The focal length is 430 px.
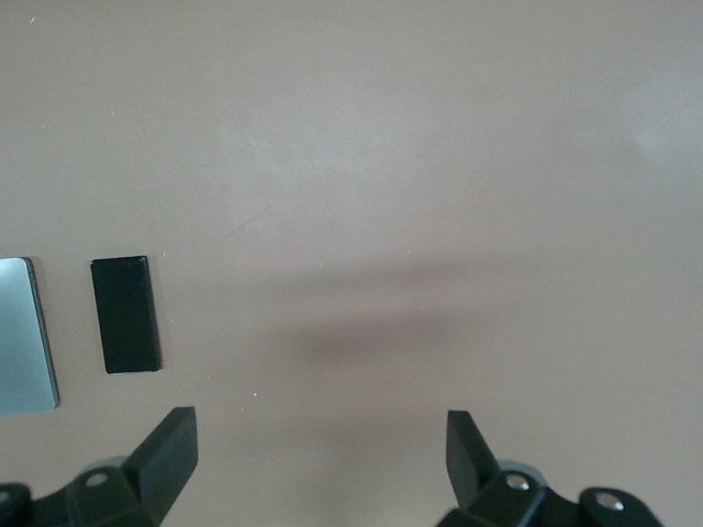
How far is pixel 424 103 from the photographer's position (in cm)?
54.6

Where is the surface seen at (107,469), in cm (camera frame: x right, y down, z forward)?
(-6.9, 5.7, 11.7)

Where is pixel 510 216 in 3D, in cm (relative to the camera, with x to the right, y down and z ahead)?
(20.8, -6.5, 56.6)

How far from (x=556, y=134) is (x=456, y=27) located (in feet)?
0.619

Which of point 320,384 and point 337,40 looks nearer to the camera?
point 337,40

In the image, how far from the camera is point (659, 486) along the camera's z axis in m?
0.618

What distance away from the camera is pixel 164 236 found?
560 millimetres

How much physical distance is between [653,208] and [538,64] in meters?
0.247

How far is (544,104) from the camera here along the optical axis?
1.802 feet

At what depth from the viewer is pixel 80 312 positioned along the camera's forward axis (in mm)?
571

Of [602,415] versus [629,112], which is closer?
[629,112]

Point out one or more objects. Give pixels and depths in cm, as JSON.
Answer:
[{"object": "phone", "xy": [125, 314], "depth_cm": 56.8}]

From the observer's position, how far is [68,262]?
56.2 cm

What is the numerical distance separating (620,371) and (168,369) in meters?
0.632

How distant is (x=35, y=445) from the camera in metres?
0.592

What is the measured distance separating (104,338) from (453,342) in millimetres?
475

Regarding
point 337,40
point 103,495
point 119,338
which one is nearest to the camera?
point 103,495

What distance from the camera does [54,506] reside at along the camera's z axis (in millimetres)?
103
